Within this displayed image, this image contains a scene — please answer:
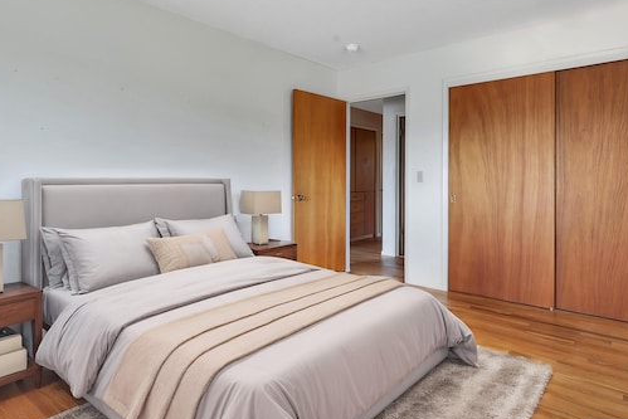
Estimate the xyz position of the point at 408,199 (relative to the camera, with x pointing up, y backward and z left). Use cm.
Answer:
(12, -457, -107)

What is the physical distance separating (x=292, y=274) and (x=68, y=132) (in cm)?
185

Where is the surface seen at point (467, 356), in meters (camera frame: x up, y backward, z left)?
(-0.91, -2.56, -0.96)

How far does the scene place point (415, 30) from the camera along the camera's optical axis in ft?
12.2

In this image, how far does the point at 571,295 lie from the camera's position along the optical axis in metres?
3.59

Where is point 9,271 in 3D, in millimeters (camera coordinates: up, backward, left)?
(-386, -2715, 1933)

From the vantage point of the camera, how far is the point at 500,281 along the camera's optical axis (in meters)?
3.98

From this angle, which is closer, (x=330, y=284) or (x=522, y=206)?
(x=330, y=284)

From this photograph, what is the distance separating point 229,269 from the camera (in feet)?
8.93

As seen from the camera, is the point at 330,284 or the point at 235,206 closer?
the point at 330,284

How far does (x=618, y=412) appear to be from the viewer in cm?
207

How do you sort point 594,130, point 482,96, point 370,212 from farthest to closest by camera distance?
point 370,212 → point 482,96 → point 594,130

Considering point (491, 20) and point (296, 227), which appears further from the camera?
point (296, 227)

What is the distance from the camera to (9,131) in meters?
2.65

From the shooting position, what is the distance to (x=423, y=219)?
447cm

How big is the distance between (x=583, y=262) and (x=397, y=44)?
269cm

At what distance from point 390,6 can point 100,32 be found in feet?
7.30

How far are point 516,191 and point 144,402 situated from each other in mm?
3488

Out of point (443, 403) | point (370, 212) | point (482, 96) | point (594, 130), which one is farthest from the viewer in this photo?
point (370, 212)

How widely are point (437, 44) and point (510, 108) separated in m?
1.00

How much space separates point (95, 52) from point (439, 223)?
348 cm

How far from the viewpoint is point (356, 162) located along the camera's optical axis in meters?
7.79

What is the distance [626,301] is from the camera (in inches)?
130
